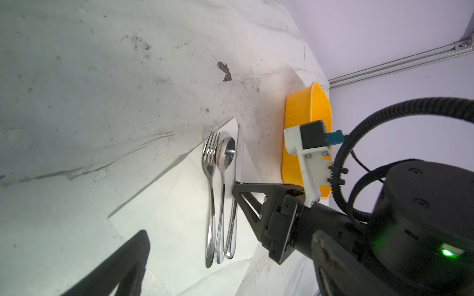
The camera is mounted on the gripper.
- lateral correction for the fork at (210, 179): left
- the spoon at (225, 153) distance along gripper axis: 155 mm
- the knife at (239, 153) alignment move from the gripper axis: right: 14 mm, down: 46 mm
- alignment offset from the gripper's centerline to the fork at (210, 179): left: 28 mm, down: 52 mm
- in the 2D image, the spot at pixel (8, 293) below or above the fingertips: below
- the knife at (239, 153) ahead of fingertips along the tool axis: 178 mm
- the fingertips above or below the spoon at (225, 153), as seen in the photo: below
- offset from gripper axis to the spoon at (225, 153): left: 8 mm, down: 33 mm
